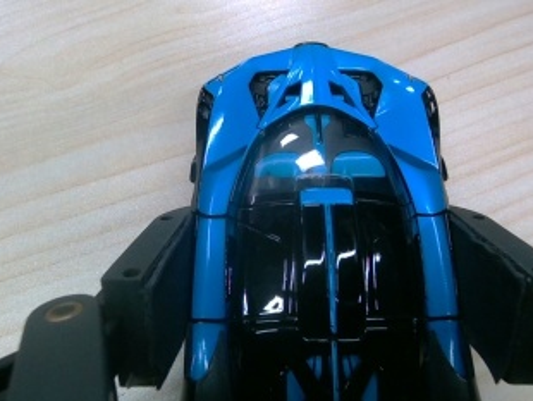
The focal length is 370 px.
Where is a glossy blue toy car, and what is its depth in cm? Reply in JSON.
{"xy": [325, 331], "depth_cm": 7.6}
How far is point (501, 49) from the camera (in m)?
0.142
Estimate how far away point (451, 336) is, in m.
0.076
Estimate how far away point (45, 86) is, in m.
0.131
